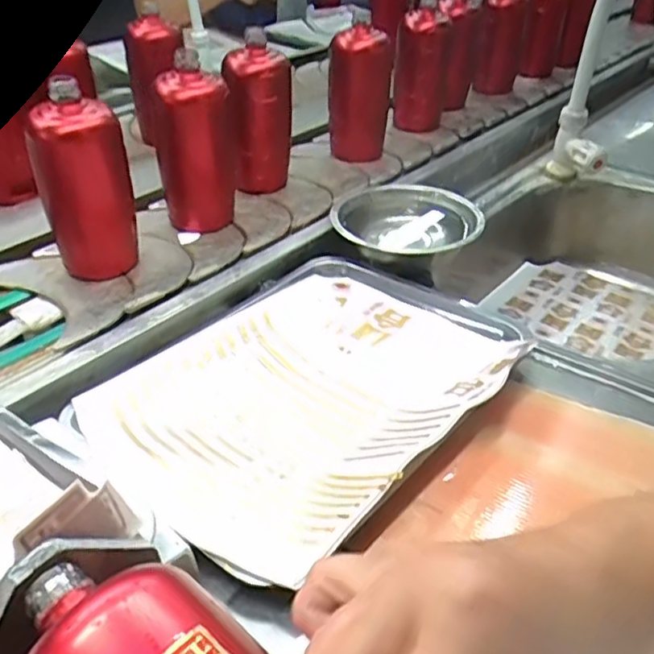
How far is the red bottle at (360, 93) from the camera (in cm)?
92.8
